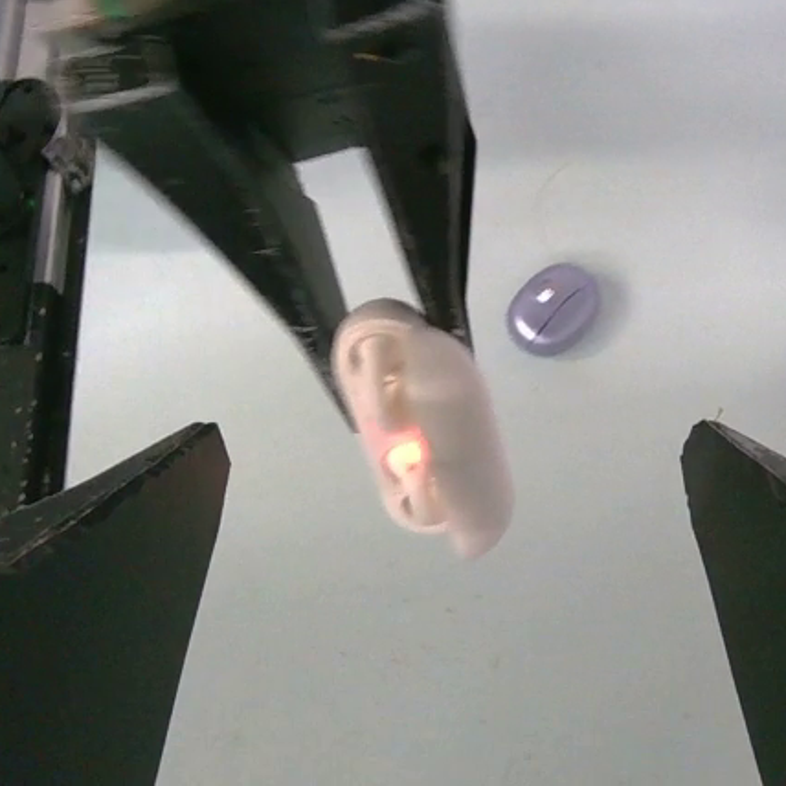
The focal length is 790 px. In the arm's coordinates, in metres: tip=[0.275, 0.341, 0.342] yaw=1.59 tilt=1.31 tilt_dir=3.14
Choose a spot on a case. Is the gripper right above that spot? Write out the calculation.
Case: pixel (428, 437)
Spot straight below the gripper: (439, 492)
Offset right in the image ≈ -0.003 m
Offset up in the image ≈ 0.010 m
Image right, in the arm's axes = (cos(yaw), sin(yaw)) = (cos(1.59), sin(1.59)) = (-0.019, 1.000)
Image up, in the arm's axes = (-sin(yaw), cos(yaw)) = (-1.000, -0.019)
Move = offset right × image right + offset up × image up = -0.003 × (-0.019, 1.000) + 0.010 × (-1.000, -0.019) = (-0.010, -0.003) m
Goal = tip + move = (0.275, 0.341) + (-0.010, -0.003) = (0.265, 0.338) m
Length of the move = √((-0.010)² + (-0.003)²) = 0.010 m
Lined up (within 0.02 m)? 0.010 < 0.02, so yes
